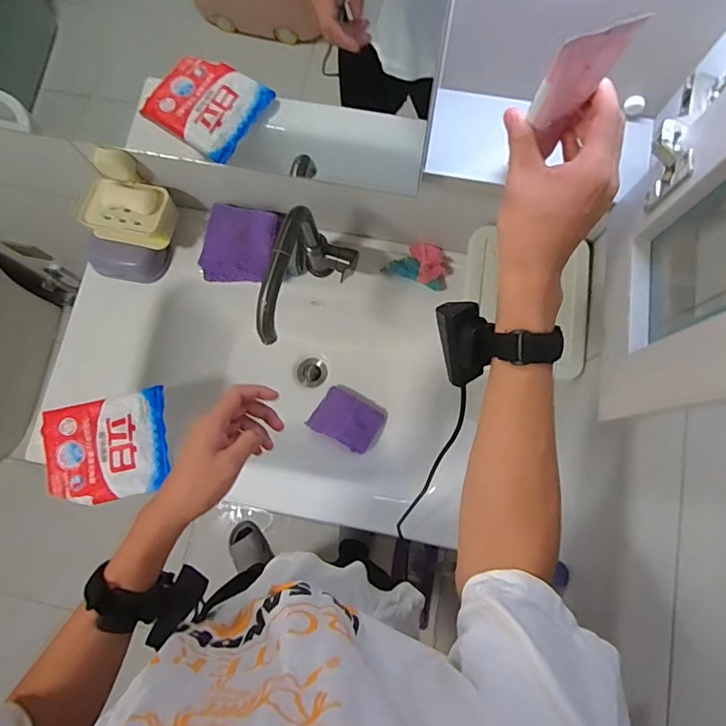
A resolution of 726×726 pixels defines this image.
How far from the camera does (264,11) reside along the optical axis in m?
1.837

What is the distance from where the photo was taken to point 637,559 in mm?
458

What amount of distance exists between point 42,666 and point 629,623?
0.508 metres

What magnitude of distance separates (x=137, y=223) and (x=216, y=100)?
0.296m

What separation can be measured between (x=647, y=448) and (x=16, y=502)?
213.6 cm

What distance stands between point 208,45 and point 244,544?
187.3cm

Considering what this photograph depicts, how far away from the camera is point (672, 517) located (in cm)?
42.0

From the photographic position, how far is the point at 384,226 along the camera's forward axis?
825 millimetres

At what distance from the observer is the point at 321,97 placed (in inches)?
79.18

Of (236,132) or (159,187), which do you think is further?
(236,132)

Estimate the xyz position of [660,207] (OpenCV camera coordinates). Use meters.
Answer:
(0.226, -0.118, 0.374)

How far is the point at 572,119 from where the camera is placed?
0.392 m

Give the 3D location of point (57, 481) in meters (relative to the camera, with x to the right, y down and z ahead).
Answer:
(-0.468, 0.183, 0.759)

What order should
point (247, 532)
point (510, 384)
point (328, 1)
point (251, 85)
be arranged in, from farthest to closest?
point (247, 532) → point (251, 85) → point (328, 1) → point (510, 384)

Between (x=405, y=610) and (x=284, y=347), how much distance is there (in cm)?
50.9

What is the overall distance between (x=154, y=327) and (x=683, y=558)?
2.663ft

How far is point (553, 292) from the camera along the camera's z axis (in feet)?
1.254

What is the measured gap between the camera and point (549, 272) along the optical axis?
368 mm

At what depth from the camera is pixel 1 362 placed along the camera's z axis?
1.477 m

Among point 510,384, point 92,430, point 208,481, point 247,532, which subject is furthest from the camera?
point 247,532

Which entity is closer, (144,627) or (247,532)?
(144,627)

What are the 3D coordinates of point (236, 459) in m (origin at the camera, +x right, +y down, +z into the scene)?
(-0.115, 0.088, 0.452)

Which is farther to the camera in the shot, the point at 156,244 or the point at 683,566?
the point at 156,244
